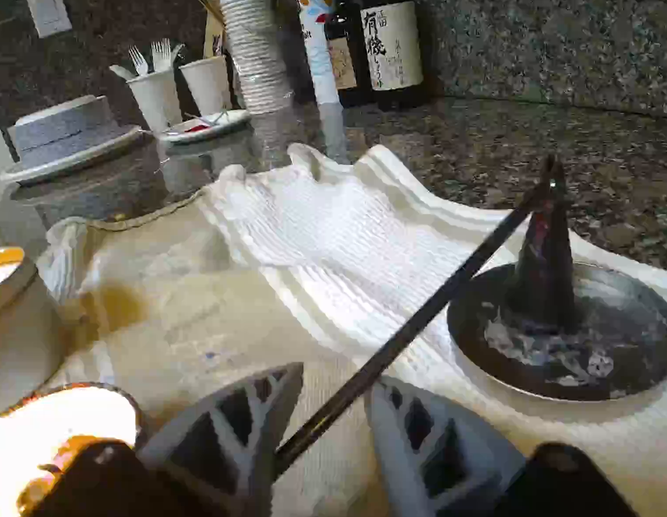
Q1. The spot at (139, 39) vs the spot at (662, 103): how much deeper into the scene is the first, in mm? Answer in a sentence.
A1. Along the optical axis, the spot at (139, 39) is offset behind the spot at (662, 103) by 499 mm.

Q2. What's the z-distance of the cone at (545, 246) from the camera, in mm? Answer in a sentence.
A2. From the lens, the cone at (545, 246) is about 145 mm away.

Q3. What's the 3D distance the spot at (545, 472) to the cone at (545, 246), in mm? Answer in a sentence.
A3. A string stretched from the spot at (545, 472) to the cone at (545, 246) would measure 95 mm.

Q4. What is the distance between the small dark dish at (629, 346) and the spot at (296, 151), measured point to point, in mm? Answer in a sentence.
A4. Between the small dark dish at (629, 346) and the spot at (296, 151), the distance is 325 mm.

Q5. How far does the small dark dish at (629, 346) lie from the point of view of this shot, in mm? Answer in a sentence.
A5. The range from the camera to the small dark dish at (629, 346) is 139 mm.

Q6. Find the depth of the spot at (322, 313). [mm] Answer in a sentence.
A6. The spot at (322, 313) appears at a camera distance of 197 mm.

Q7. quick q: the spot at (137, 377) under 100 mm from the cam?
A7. no

